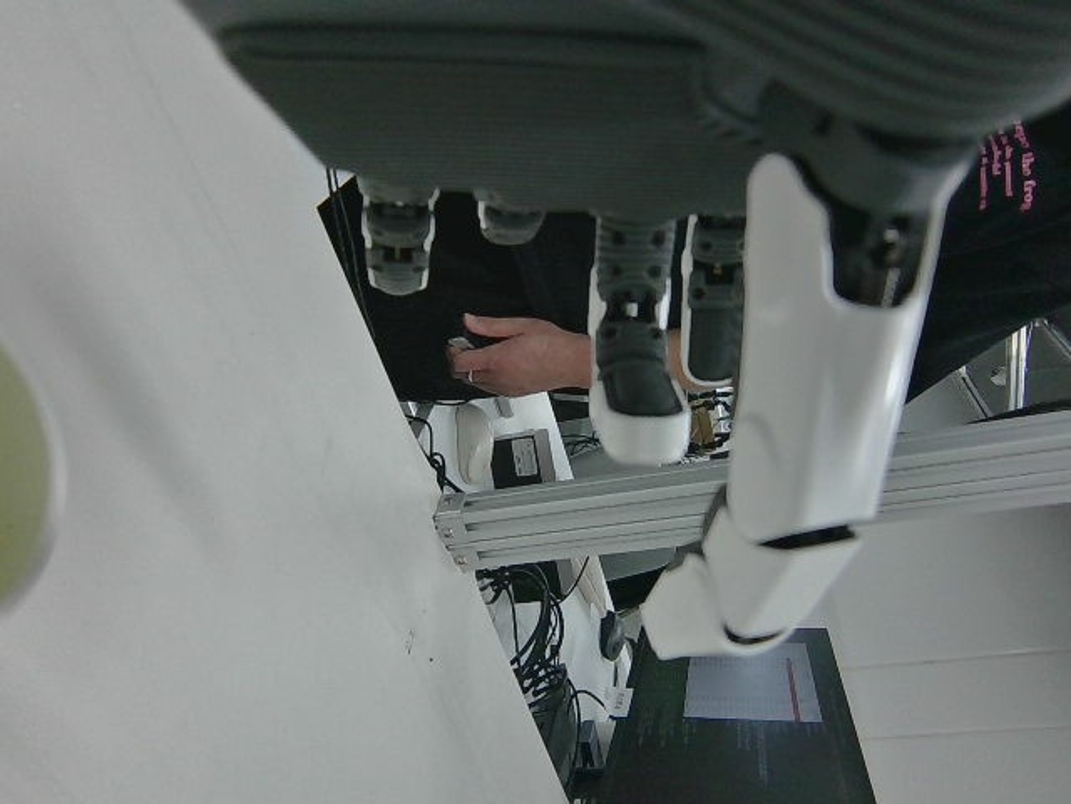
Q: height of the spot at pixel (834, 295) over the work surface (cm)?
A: 28.5
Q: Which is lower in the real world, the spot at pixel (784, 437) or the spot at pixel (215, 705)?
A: spot at pixel (215, 705)
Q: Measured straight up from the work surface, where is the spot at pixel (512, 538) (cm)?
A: 6.3
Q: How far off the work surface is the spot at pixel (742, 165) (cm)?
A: 27.8
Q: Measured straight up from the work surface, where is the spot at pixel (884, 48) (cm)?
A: 28.9
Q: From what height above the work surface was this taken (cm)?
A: 27.5
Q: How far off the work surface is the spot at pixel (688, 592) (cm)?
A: 26.0
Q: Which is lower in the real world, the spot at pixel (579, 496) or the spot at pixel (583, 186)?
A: spot at pixel (579, 496)
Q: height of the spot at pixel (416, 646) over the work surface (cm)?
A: 0.0
